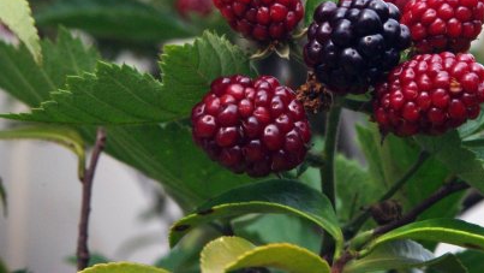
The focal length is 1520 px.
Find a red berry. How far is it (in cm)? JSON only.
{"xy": [430, 94], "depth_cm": 28.7}
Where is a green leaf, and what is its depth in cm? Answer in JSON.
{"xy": [264, 203], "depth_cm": 28.4}
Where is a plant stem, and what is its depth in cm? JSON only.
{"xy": [329, 167], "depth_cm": 30.8}
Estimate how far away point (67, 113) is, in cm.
30.0
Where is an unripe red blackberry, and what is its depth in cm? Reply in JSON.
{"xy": [251, 125], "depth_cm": 29.3}
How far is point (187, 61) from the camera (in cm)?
29.4
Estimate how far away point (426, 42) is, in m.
0.310
